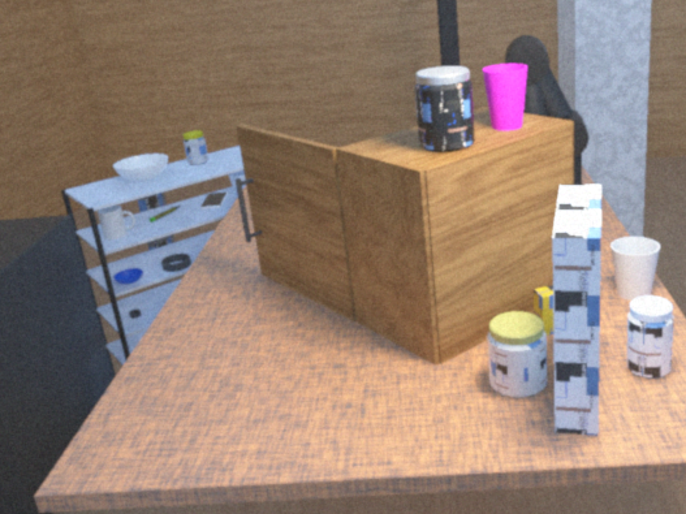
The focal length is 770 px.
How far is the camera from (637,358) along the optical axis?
1.07m

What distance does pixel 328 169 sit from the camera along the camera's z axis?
1.25 metres

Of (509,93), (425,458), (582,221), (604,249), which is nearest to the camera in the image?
(582,221)

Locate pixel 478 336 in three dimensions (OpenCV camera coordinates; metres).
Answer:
(0.217, 0.127, 1.219)

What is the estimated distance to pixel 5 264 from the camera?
1979mm

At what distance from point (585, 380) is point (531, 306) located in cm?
33.8

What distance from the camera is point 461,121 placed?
43.90 inches

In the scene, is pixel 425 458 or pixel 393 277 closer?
pixel 425 458

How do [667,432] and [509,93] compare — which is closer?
[667,432]

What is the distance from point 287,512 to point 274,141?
107.3cm

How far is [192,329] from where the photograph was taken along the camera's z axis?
139.6 cm

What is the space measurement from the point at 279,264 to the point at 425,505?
2.737ft

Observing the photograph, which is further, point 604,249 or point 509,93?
point 604,249

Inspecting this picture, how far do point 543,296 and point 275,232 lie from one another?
53.6 centimetres

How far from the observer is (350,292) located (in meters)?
1.32

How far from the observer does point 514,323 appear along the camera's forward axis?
107.1 centimetres

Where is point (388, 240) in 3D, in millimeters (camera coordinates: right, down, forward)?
(71, -26, 1182)

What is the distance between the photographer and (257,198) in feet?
4.88

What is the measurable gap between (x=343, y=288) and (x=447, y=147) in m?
0.34

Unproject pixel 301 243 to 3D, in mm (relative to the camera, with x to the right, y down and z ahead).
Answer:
(-75, -24, 1405)

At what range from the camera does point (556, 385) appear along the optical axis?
965 millimetres

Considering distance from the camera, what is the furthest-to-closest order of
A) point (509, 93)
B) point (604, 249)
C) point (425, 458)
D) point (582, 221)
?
point (604, 249) > point (509, 93) > point (425, 458) > point (582, 221)

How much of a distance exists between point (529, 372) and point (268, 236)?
634 mm
